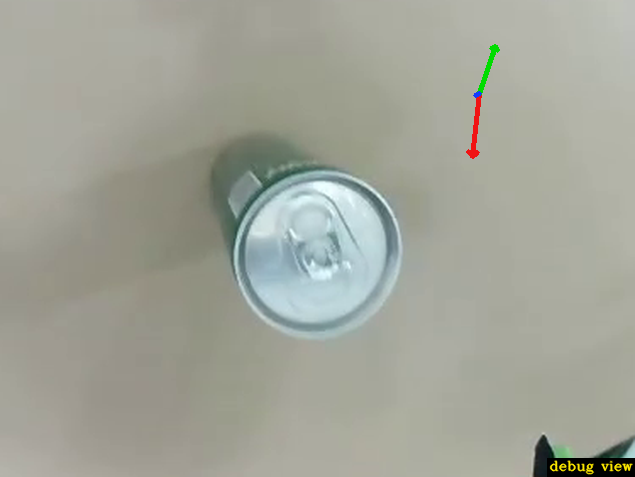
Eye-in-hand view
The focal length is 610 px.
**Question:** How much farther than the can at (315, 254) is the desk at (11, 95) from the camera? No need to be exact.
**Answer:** 8cm

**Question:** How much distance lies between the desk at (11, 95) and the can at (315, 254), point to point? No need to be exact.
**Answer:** 18cm

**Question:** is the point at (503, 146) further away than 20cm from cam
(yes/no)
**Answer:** yes

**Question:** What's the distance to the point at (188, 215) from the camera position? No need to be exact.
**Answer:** 30cm

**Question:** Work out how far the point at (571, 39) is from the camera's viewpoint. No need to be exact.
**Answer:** 32cm

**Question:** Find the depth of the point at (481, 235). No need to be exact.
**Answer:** 34cm

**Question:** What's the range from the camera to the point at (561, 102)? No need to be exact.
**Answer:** 33cm

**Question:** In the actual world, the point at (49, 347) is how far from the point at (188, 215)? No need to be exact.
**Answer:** 10cm

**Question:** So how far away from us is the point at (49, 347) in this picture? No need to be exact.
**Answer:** 30cm

